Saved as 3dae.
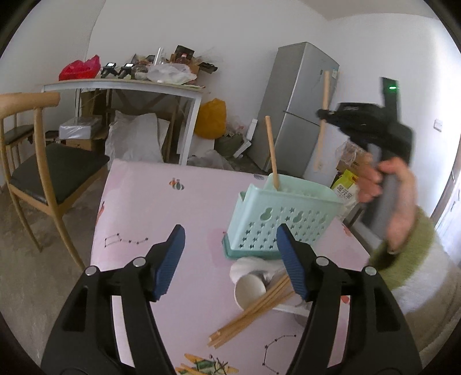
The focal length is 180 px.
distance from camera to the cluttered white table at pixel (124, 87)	68.7 cm
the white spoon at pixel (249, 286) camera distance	21.5 cm
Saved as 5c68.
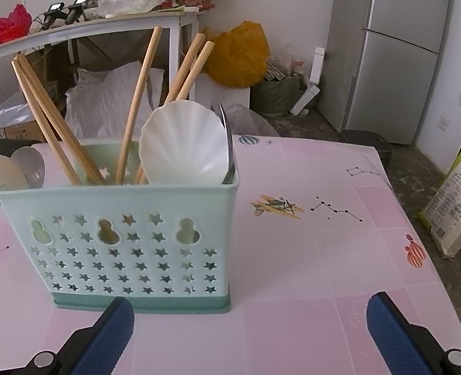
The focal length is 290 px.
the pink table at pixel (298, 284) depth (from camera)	28.5 cm
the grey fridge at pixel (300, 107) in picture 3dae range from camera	166.5 cm
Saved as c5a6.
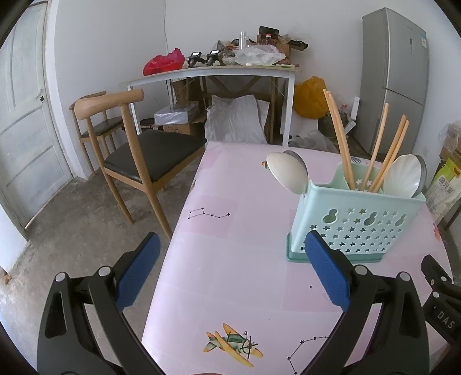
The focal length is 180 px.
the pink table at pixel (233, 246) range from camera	27.4 cm
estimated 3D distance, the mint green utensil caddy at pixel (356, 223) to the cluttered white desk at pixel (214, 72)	95.4 cm
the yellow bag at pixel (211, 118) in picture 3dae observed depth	164.4 cm
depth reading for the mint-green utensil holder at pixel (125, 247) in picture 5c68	20.0 cm
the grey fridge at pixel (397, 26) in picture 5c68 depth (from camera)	130.4 cm
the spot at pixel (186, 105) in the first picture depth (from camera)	172.7 cm
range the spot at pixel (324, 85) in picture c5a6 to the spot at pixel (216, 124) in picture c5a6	118.7 cm
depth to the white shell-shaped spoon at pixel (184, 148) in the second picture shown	19.9 cm
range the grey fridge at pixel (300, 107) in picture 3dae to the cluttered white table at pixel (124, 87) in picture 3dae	164.2 cm
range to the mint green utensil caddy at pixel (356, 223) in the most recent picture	17.8 cm
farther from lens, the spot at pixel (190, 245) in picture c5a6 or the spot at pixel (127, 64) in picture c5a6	the spot at pixel (127, 64) in picture c5a6
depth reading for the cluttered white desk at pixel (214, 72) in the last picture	82.9 cm
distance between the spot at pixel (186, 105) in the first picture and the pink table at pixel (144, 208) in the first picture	168.9 cm
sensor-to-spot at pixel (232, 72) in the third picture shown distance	80.4 cm
